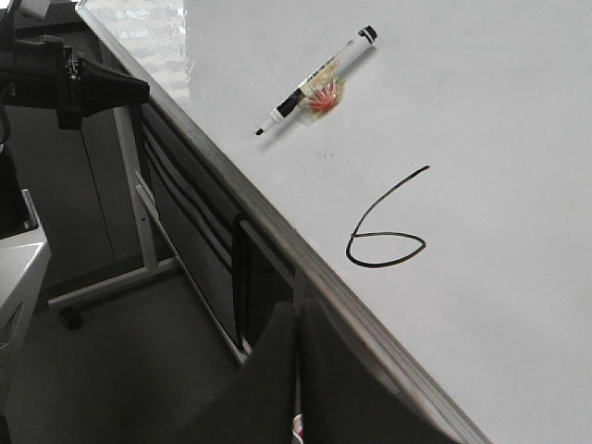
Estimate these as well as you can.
* **depth reading for the spot at (459, 320):** 290 mm
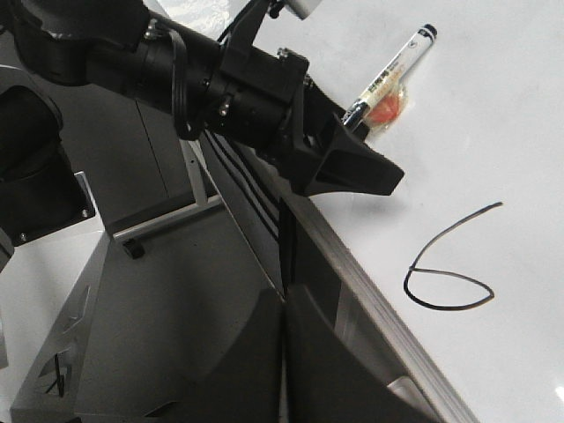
* **depth reading for the spot at (124, 234):** 1410 mm
